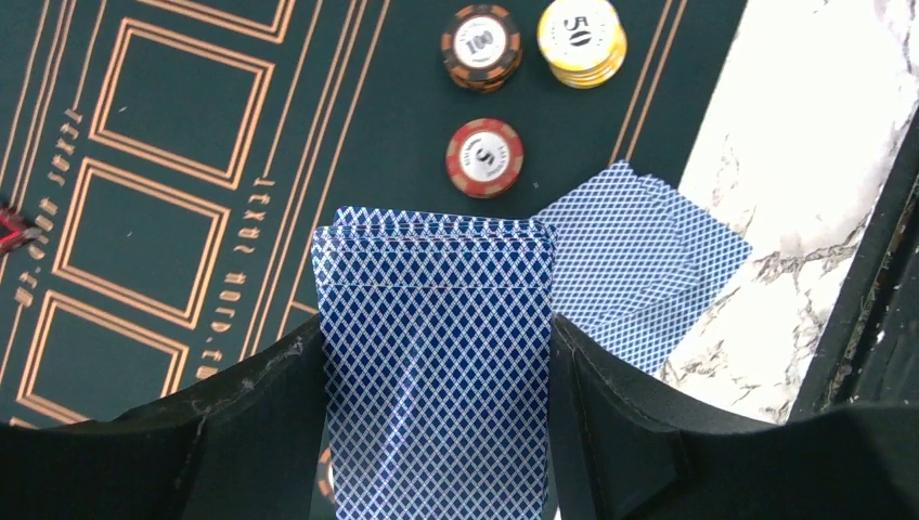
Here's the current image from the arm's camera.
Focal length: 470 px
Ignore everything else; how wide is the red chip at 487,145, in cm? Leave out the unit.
4.0
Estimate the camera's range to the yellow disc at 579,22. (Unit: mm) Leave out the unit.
237
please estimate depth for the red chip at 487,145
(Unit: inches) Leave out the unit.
9.8
